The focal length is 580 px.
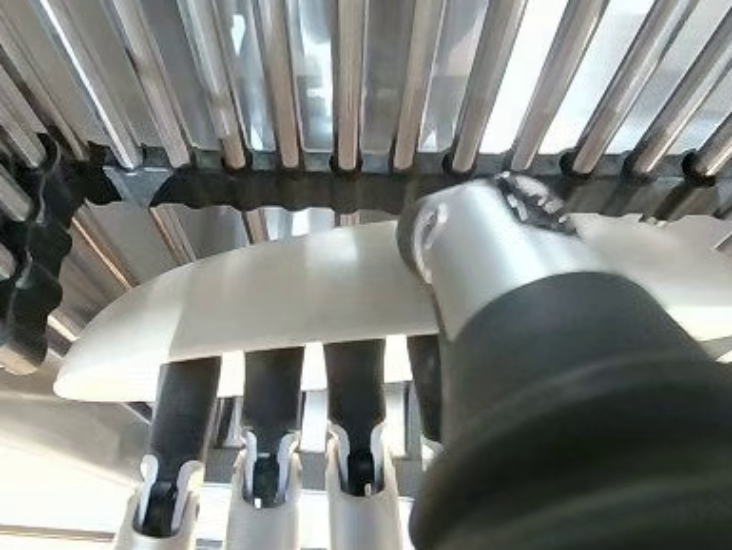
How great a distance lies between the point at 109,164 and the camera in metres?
0.169

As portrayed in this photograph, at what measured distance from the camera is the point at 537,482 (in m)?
0.063

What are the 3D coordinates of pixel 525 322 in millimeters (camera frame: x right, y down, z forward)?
(21, 7, 80)

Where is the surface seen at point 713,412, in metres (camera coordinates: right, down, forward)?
(0.036, 0.014, 0.064)

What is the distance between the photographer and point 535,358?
0.244 ft

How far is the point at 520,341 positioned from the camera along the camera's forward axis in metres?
0.078

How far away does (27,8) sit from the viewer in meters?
0.128

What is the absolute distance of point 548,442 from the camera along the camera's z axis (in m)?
0.064

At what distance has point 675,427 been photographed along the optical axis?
0.206 feet

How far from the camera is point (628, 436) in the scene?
6.3 centimetres

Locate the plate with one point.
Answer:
(276,307)
